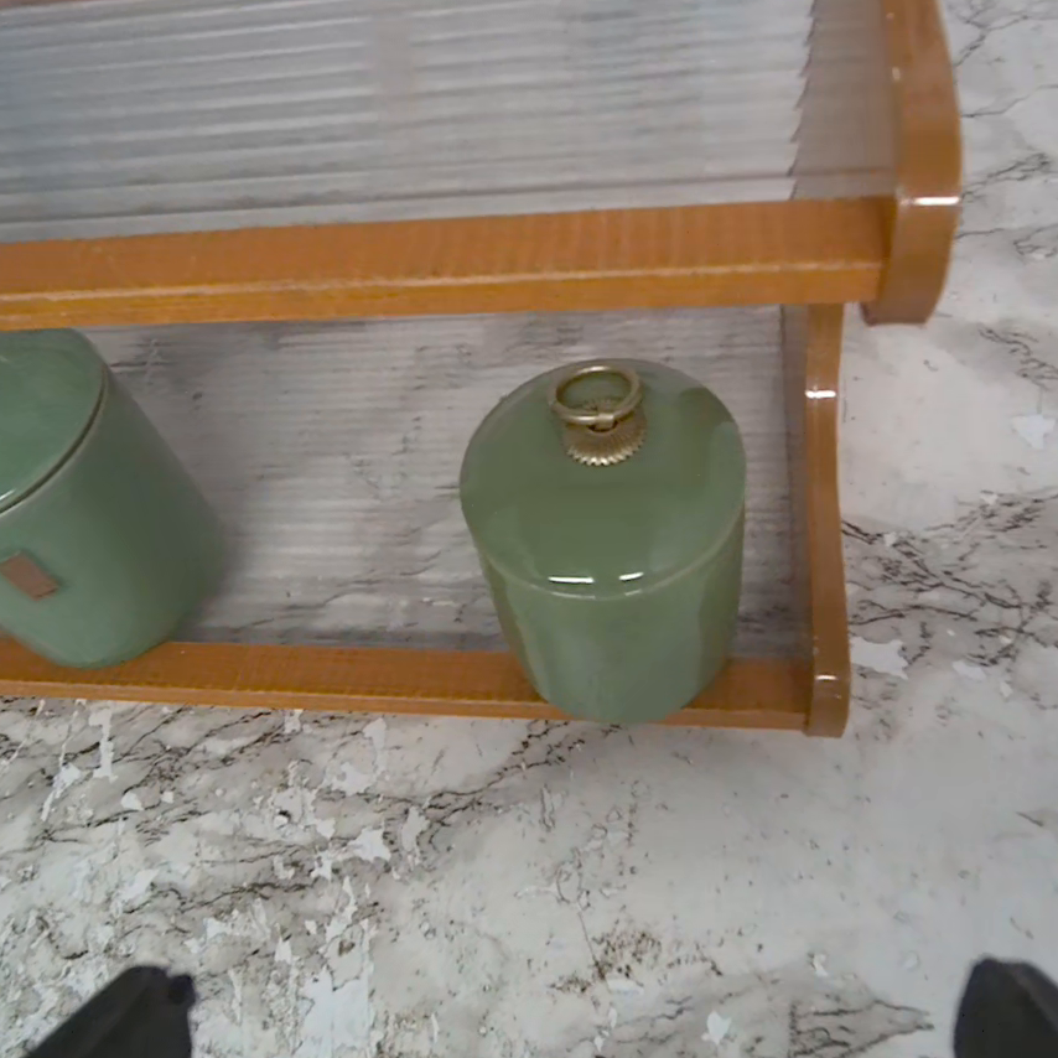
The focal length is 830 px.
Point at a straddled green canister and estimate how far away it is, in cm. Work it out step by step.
Location: (607, 455)
Endpoints: (602, 361), (602, 720)
Apparent size = 720 - 361 = 359 px
Physical size ≈ 9.6 cm
Distance = focal length × physical size / apparent size = 830 × 9.6 / 359 = 22.2 cm
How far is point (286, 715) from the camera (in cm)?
30.6
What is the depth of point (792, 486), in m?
0.31
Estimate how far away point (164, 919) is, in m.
0.28
